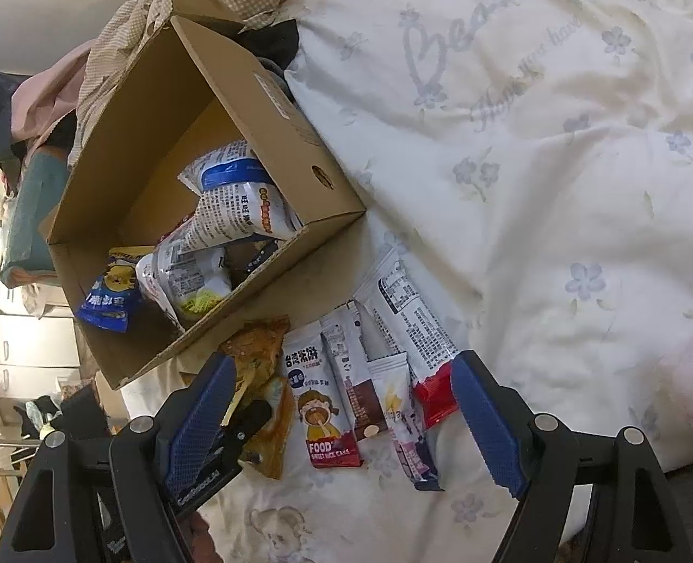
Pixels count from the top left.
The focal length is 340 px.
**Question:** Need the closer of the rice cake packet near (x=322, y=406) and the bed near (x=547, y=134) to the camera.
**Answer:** The bed

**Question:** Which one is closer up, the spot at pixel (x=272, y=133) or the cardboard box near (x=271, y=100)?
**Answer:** The spot at pixel (x=272, y=133)

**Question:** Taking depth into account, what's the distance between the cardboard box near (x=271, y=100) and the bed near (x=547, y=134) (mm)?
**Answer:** 177 mm

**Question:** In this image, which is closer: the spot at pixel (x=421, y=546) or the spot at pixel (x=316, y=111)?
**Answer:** The spot at pixel (x=421, y=546)

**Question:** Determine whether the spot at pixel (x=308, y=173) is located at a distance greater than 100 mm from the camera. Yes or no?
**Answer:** Yes

